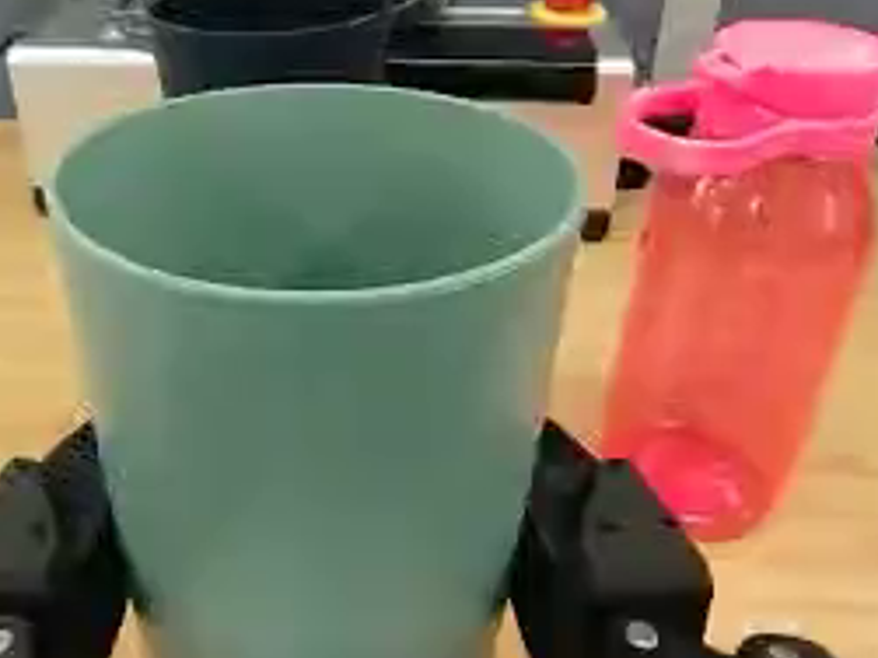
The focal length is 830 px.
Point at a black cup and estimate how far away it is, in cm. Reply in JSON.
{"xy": [218, 50], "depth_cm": 27.0}
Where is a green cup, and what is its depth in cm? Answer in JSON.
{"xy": [320, 565], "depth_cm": 11.8}
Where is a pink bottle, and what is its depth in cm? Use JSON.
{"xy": [757, 148], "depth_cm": 21.8}
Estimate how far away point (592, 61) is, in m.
0.43
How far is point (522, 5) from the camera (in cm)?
51.7
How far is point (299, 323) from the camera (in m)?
0.10
